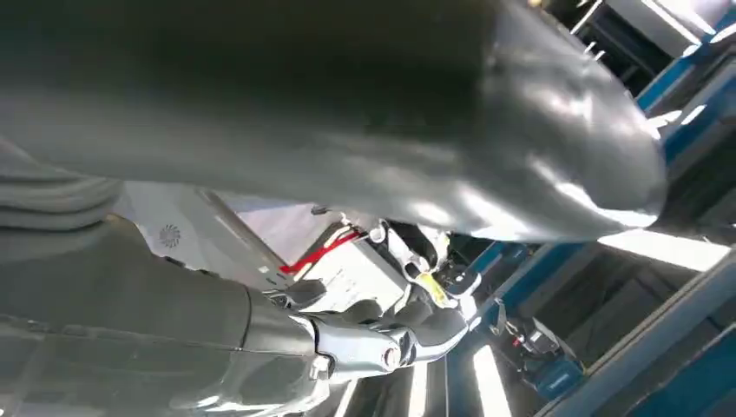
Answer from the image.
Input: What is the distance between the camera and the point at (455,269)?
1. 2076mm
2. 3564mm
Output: 1.
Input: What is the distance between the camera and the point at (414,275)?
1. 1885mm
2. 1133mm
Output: 1.
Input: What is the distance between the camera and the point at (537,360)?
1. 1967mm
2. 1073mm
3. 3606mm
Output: 1.
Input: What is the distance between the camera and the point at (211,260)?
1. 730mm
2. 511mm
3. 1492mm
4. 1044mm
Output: 3.
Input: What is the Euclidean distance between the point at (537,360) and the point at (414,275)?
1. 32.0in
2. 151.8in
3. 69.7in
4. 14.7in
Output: 1.
